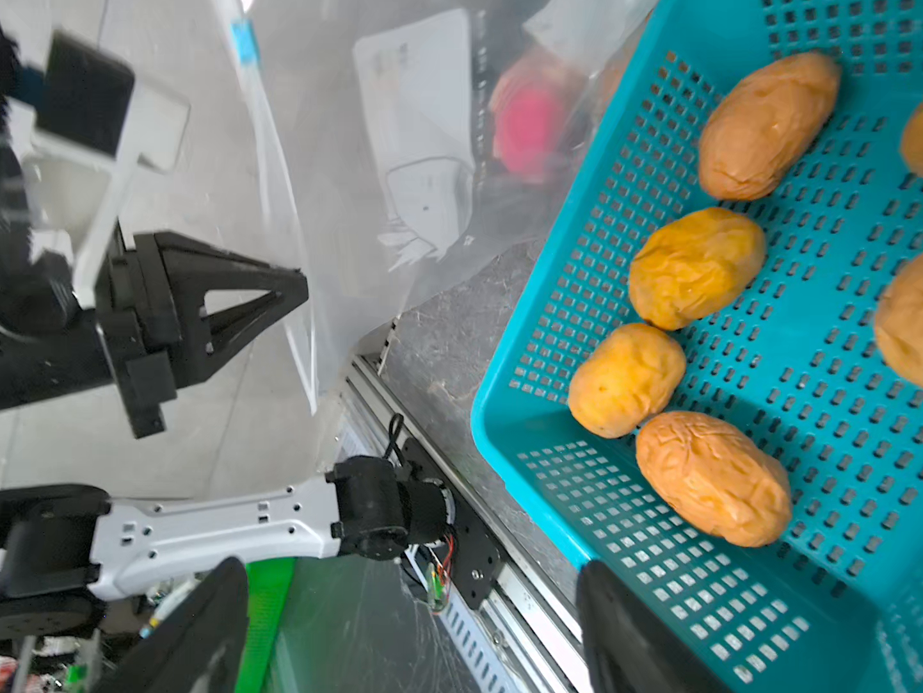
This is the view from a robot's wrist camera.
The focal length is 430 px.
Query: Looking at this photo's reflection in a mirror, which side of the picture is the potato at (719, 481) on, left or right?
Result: left
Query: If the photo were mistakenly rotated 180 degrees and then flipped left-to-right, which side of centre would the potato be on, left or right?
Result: right
